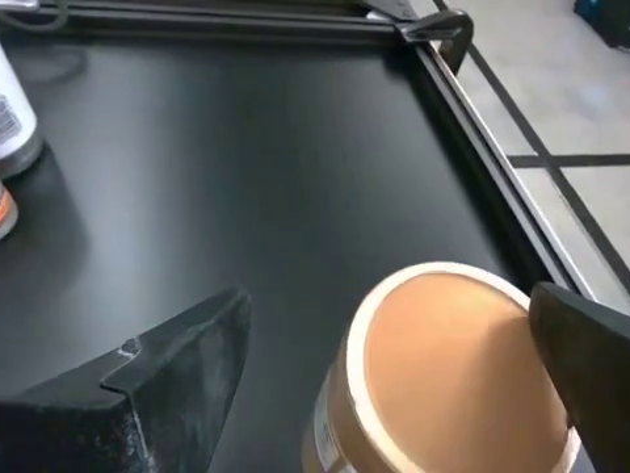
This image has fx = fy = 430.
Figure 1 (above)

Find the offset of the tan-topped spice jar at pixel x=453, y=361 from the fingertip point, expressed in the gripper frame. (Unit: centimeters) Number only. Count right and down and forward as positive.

(1.2, 0.7, -1.3)

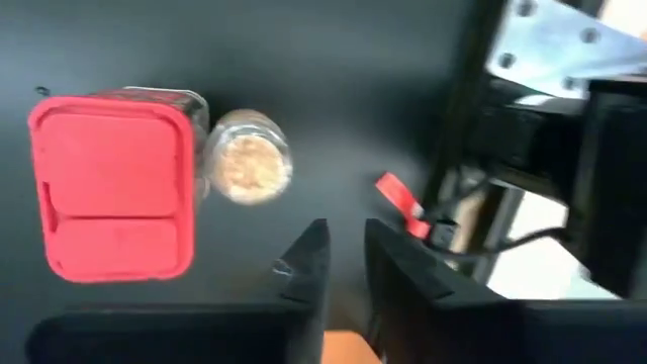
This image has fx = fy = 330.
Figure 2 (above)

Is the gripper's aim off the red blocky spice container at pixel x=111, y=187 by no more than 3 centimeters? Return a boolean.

False

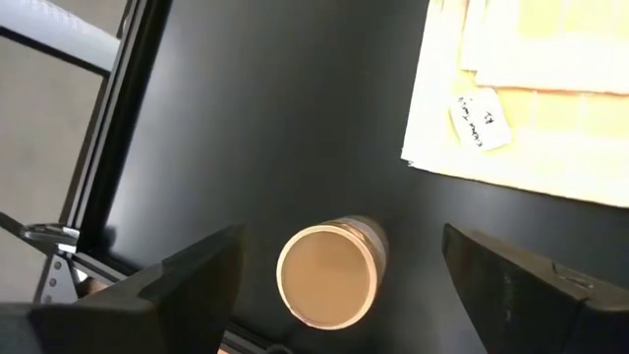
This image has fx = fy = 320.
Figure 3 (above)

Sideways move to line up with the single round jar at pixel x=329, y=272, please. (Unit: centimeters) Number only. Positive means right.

-0.3

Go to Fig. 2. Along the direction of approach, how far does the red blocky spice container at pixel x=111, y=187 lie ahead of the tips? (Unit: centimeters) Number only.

0.5

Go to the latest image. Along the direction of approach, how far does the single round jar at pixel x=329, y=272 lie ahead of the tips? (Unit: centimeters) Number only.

5.6

